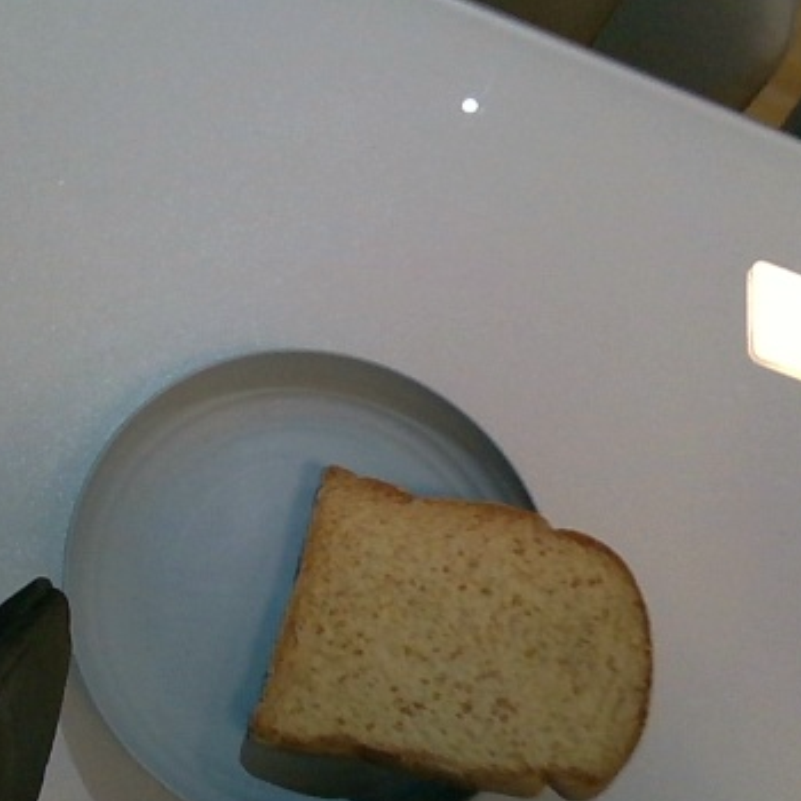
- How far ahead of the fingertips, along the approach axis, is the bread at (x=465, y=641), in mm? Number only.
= 179
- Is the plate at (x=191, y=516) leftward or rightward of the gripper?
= left
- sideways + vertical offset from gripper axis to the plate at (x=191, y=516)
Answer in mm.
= left: 75; down: 148
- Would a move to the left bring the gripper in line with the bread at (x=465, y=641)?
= no
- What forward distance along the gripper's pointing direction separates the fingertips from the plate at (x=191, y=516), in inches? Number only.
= 8.9
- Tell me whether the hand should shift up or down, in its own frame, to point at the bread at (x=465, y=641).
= down
